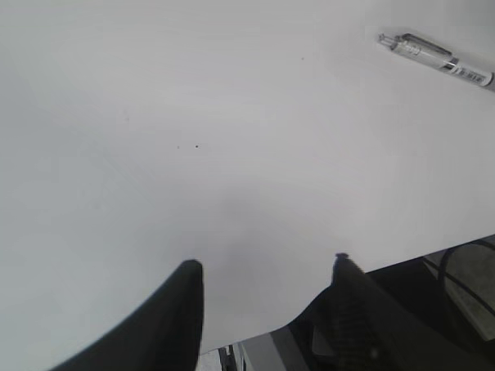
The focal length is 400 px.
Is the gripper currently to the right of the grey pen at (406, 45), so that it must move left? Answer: No
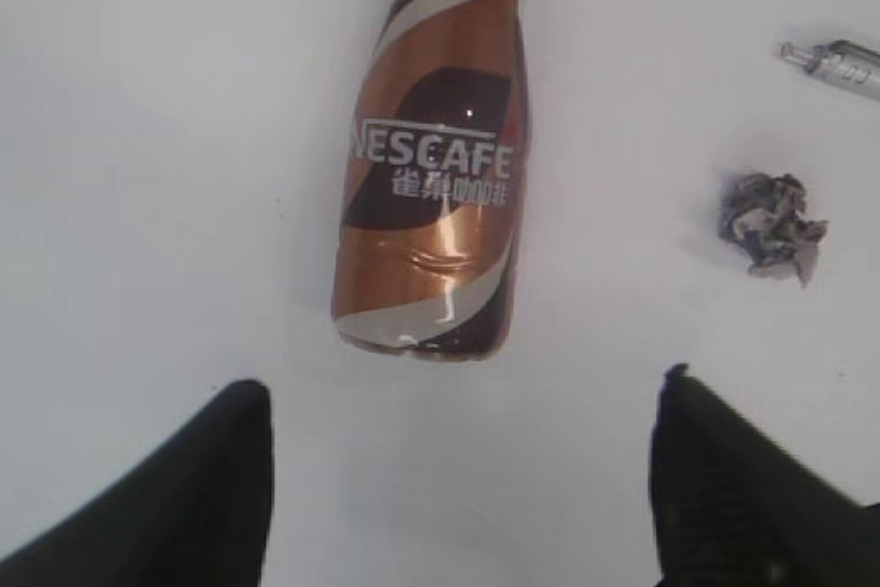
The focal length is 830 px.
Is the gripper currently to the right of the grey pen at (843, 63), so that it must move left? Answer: No
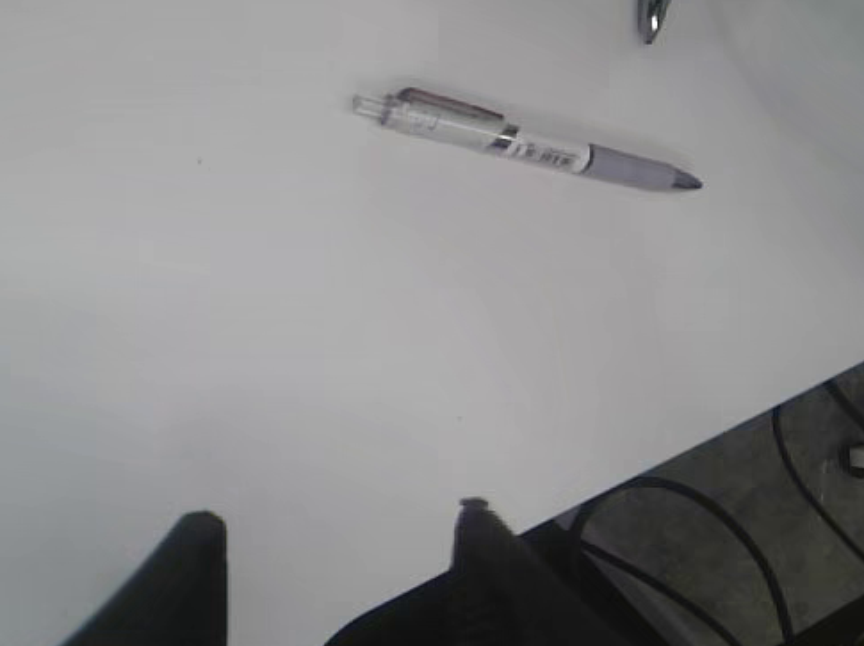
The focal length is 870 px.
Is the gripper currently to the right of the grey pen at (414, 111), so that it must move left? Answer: No
